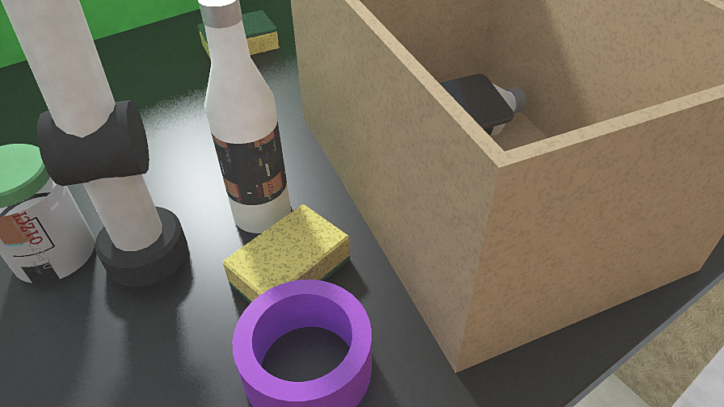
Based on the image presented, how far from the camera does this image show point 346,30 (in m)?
0.452

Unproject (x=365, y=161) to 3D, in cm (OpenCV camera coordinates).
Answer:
(0.3, -3.9, 50.6)

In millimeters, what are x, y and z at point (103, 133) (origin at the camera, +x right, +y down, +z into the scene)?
(-192, -52, 412)

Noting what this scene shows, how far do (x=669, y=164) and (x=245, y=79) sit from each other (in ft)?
1.041

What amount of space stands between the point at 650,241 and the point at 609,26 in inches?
8.46

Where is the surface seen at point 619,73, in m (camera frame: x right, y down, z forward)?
(0.244, -0.123, 0.524)

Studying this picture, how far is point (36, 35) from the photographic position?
0.362 meters

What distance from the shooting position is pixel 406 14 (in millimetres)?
645

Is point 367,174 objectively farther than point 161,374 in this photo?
Yes

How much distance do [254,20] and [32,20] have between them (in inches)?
18.92

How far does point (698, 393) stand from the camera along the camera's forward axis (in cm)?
124.1

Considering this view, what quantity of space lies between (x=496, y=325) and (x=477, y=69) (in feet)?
1.409

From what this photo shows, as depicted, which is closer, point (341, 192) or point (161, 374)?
point (161, 374)

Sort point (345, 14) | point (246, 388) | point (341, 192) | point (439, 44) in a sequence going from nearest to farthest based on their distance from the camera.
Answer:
1. point (246, 388)
2. point (345, 14)
3. point (341, 192)
4. point (439, 44)

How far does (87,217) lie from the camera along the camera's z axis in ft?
1.893

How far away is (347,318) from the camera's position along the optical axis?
17.14 inches

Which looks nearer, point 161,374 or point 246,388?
point 246,388

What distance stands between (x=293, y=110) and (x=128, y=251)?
29.2 cm

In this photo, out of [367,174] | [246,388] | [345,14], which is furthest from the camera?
[367,174]

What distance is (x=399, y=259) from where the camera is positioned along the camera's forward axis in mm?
497

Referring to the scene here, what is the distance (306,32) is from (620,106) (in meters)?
0.318

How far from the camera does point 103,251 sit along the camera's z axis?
498mm

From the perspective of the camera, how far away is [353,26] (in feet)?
1.422
